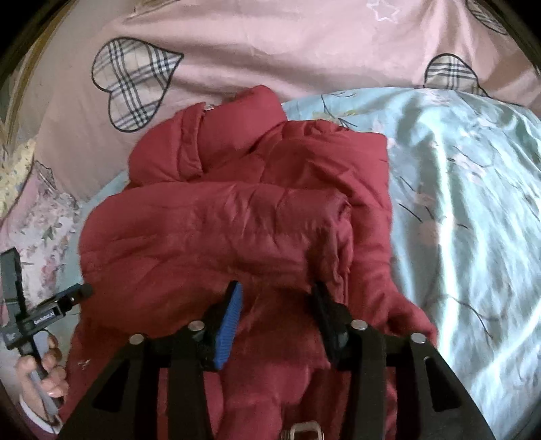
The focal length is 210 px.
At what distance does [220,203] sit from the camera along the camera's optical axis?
135 millimetres

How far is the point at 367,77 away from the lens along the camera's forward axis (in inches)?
9.33

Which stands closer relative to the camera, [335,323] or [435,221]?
[335,323]

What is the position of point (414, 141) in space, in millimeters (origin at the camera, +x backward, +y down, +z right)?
(-196, -108, 173)

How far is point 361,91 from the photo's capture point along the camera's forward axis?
25.2 cm

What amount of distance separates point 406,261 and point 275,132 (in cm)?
19.7

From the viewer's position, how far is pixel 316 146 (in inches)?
6.01

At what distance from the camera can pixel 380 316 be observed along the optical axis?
0.352ft

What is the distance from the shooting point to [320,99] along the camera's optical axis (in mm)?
270

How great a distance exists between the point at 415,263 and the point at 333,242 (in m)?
0.089

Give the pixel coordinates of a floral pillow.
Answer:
(44,223)

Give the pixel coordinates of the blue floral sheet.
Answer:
(473, 220)

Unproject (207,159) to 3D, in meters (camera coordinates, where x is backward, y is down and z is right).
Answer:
(-0.243, -0.088, -0.084)

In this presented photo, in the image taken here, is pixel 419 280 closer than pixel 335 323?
No

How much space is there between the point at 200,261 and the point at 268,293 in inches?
1.94

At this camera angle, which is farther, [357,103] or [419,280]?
[357,103]

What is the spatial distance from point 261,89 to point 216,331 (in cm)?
27.7

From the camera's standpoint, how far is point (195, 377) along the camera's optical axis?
0.162 feet

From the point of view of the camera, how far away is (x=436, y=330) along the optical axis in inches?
3.77
